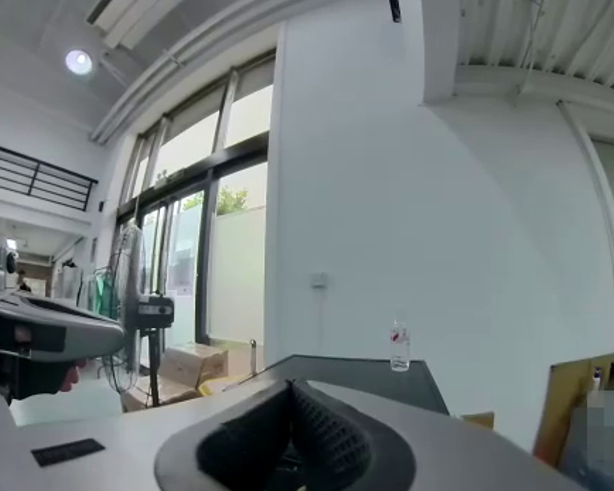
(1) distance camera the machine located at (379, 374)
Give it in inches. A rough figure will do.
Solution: Estimated at 26 inches.
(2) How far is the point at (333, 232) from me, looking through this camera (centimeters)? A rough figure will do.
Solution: 137 centimeters, roughly.
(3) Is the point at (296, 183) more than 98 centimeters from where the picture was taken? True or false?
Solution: true
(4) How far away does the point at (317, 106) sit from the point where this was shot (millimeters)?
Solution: Its depth is about 1673 millimeters.
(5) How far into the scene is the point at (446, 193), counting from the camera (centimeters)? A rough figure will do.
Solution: Depth: 117 centimeters.
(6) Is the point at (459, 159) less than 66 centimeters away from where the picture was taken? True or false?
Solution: false
